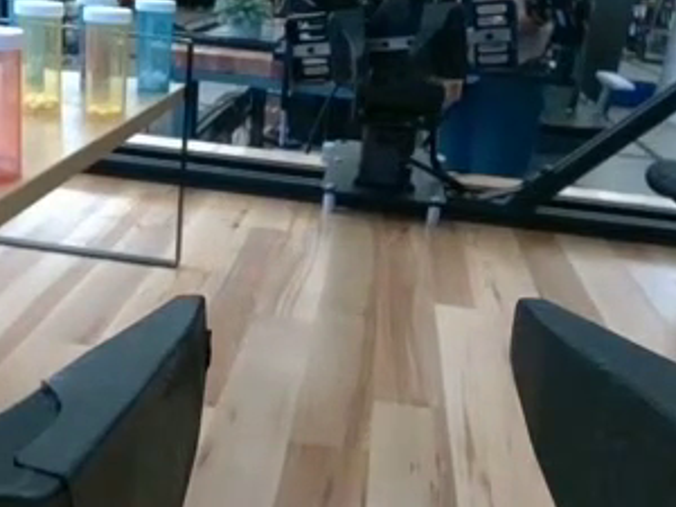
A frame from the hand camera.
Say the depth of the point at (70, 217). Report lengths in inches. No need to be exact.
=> 26in
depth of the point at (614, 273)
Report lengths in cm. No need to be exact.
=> 67cm
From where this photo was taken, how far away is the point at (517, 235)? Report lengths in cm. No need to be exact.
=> 74cm
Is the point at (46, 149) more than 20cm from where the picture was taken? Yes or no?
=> yes
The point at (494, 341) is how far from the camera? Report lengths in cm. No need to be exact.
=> 53cm
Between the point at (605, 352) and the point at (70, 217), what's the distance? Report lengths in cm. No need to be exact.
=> 63cm
